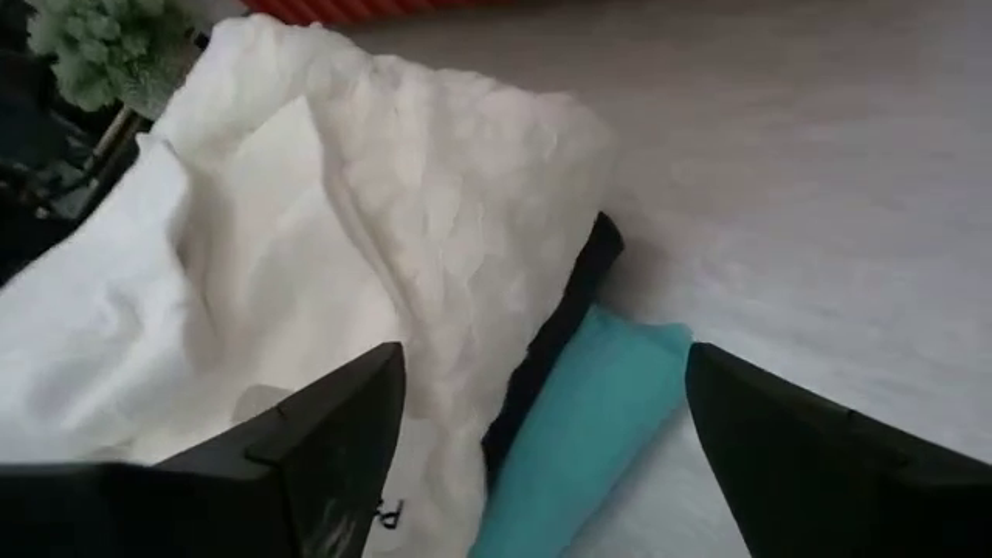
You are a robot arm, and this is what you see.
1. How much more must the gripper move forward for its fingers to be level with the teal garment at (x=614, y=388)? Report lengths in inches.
2.0 inches
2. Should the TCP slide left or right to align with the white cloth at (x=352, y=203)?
left
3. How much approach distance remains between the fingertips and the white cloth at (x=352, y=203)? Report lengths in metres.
0.054 metres
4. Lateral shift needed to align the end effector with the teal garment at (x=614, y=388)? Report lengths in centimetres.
2.9 centimetres right
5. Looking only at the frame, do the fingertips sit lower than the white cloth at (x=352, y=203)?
yes
